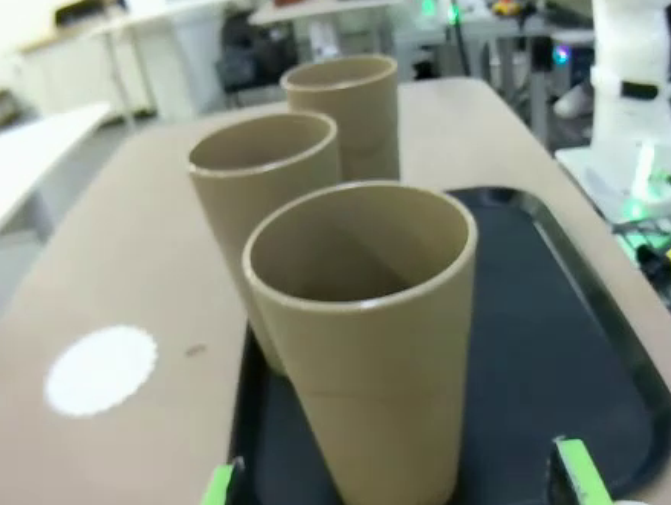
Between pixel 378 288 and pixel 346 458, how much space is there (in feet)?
0.273

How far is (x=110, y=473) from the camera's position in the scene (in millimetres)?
324

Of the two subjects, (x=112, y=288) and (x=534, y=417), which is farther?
(x=112, y=288)

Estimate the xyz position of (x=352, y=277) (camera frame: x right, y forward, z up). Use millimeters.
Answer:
(8, 264, -12)

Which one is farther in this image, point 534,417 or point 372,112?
point 372,112

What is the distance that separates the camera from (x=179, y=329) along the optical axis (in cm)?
43.9

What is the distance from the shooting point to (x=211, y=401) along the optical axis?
0.367 metres

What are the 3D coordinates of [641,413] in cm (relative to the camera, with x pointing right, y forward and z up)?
(18.4, 29.2, -9.7)

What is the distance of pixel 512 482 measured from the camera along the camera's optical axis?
27.6 centimetres

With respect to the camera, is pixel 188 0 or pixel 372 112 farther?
pixel 188 0

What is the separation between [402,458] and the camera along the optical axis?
0.734 ft

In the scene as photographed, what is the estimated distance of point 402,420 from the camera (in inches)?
8.18

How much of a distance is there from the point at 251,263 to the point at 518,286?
271 millimetres

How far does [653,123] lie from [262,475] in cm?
69.7

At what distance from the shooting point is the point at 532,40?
2015 mm

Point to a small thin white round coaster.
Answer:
(101, 369)

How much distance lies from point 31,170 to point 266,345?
76.5cm

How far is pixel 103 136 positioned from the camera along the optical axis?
3634 millimetres
